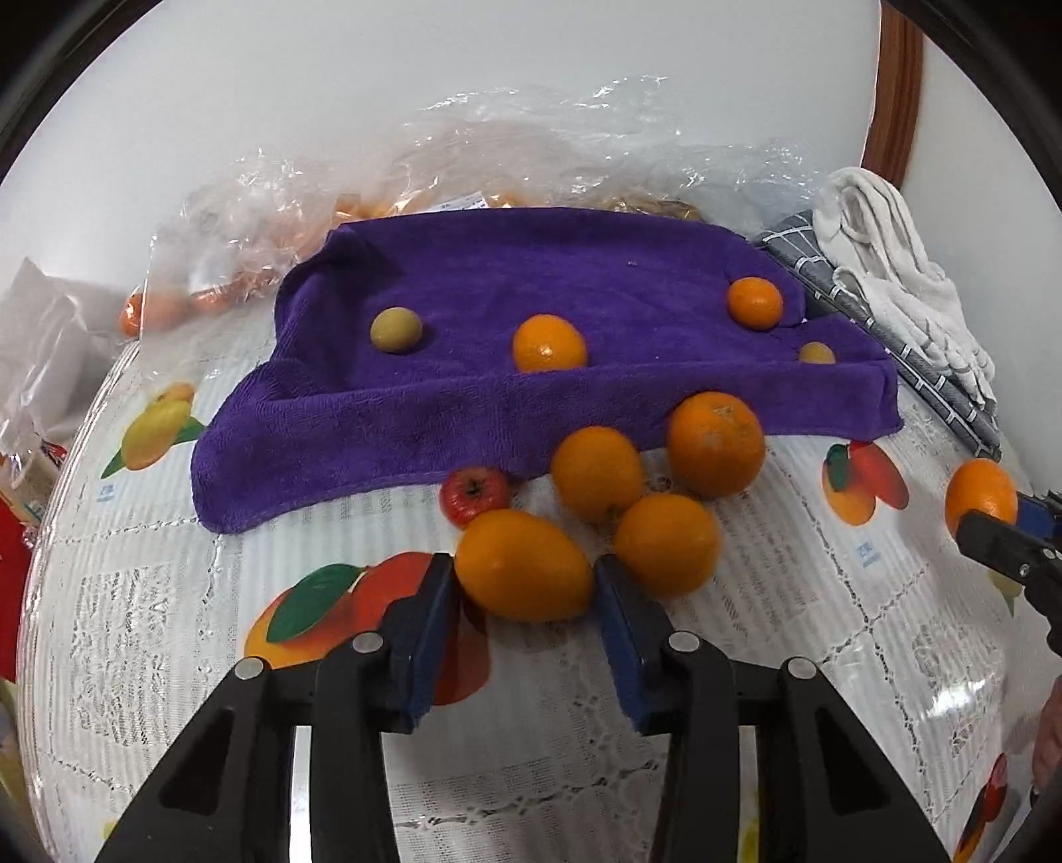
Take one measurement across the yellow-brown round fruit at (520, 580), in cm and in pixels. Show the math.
True size ≈ 3.0 cm
Endpoints: (510, 619), (539, 517)
Size in pixels = √((539 - 510)² + (619 - 517)²) = 106 px
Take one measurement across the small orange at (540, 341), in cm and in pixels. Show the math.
True size ≈ 3.0 cm
Endpoints: (512, 344), (583, 339)
Size in pixels = √((583 - 512)² + (344 - 339)²) = 71 px
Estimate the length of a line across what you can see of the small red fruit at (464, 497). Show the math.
True size ≈ 2.3 cm
Endpoints: (440, 509), (505, 477)
Size in pixels = √((505 - 440)² + (509 - 477)²) = 72 px
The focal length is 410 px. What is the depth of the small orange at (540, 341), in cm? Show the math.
Depth = focal length · true size / size in pixels = 410 · 3.0 / 71 = 17.3 cm
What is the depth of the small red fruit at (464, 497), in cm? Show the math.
Depth = focal length · true size / size in pixels = 410 · 2.3 / 72 = 13.1 cm
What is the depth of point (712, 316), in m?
0.239
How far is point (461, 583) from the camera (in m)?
0.111
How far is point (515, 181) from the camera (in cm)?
28.0
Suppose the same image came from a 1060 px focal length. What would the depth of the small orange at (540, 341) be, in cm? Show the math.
Depth = focal length · true size / size in pixels = 1060 · 3.0 / 71 = 44.8 cm
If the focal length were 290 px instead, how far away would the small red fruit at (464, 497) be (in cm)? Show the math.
Depth = focal length · true size / size in pixels = 290 · 2.3 / 72 = 9.3 cm
